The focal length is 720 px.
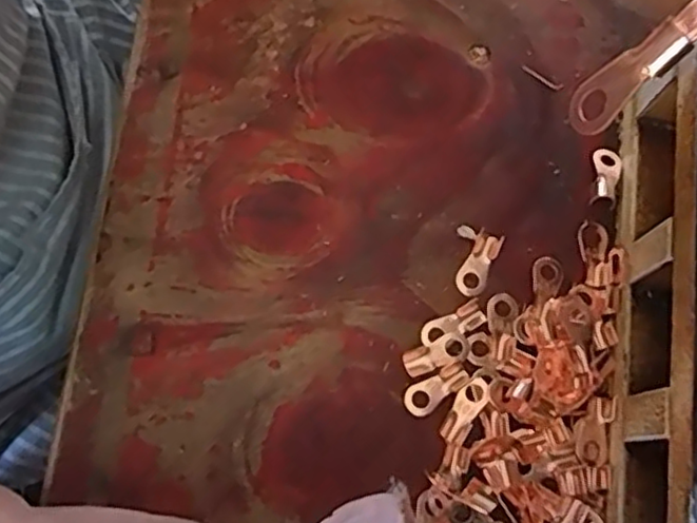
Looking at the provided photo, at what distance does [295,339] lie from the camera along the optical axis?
0.855 feet

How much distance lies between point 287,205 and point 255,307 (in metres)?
0.041

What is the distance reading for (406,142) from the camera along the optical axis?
0.283 meters

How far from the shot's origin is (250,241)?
269 mm

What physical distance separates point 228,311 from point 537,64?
162 mm

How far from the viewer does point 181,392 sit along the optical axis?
0.254 meters

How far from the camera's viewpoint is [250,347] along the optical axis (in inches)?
10.21

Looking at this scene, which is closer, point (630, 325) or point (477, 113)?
point (630, 325)

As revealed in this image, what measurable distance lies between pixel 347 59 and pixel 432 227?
0.079 metres

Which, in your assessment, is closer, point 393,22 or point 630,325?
point 630,325

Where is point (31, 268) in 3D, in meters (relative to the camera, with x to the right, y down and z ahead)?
(-0.144, 0.003, 0.326)

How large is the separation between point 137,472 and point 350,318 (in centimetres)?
9.1

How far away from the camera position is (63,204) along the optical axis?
341 mm

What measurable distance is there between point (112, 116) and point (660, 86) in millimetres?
277

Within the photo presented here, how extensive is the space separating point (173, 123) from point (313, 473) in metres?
0.143

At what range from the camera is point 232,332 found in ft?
0.855

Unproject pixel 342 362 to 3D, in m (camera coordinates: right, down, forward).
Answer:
(-0.002, 0.036, 0.259)

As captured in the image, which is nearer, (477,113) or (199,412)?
(199,412)

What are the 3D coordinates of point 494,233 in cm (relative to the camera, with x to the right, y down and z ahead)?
(5.6, -1.1, 27.4)

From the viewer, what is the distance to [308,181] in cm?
27.7

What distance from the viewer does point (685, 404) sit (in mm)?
206
